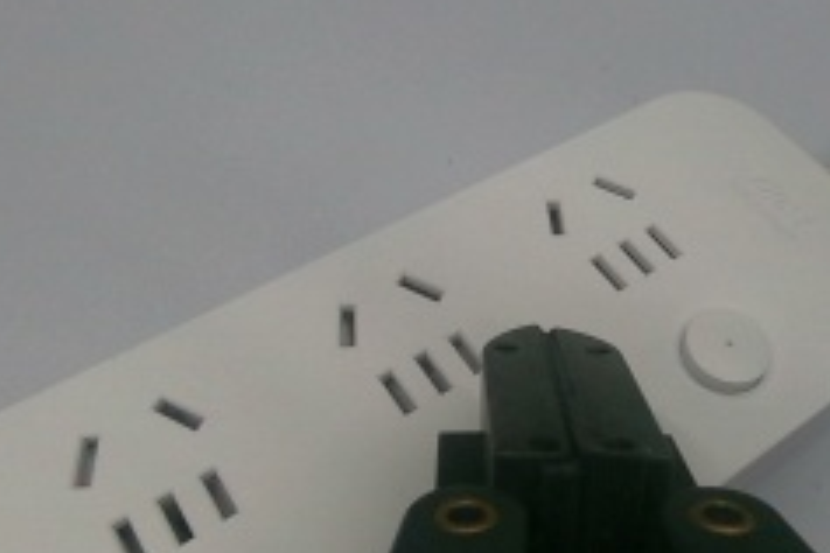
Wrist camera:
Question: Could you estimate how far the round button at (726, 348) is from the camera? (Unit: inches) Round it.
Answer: Roughly 5 inches.

